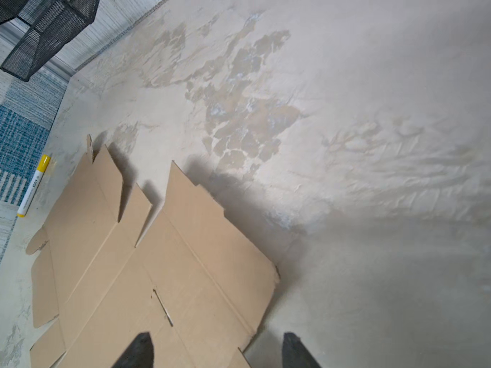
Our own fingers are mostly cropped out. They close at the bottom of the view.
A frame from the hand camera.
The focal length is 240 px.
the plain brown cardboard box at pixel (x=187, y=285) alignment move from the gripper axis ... 2.6 cm left, then 5.8 cm down
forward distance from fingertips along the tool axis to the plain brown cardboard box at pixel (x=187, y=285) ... 9.8 cm
